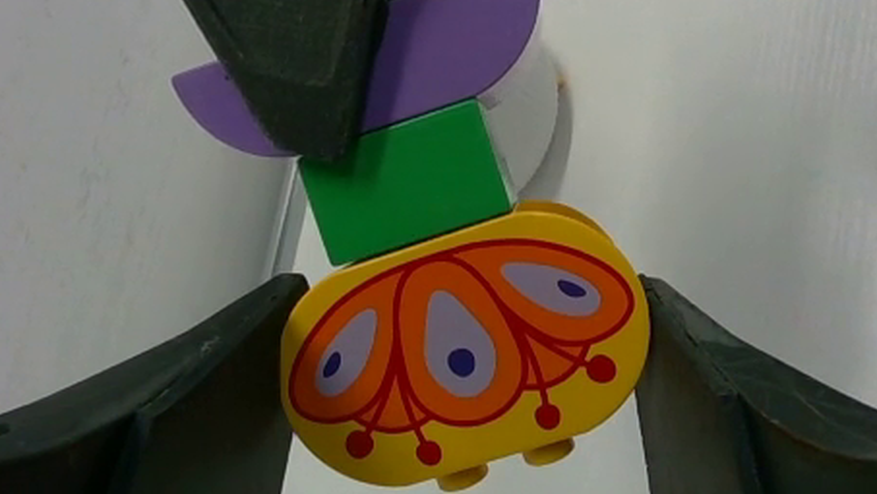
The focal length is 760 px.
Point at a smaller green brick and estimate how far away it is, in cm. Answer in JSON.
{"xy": [419, 179], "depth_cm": 12.0}
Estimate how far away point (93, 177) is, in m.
0.526
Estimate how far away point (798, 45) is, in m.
0.389
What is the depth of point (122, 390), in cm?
9.0
